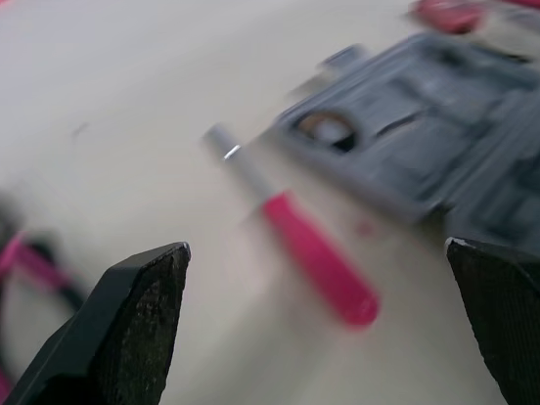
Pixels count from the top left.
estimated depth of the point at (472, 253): 3.5 inches
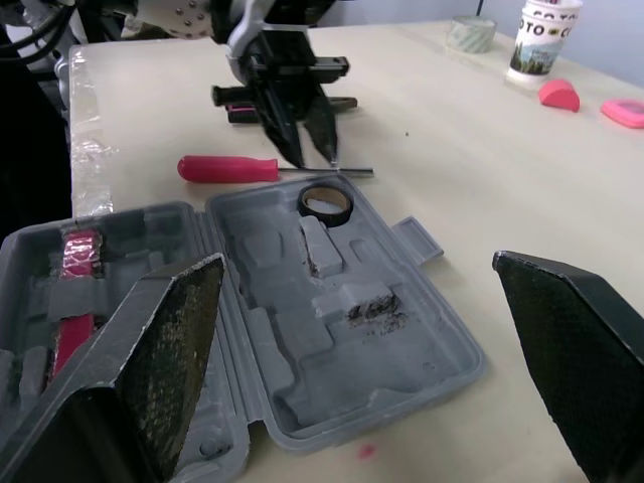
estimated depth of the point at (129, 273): 10.4 inches
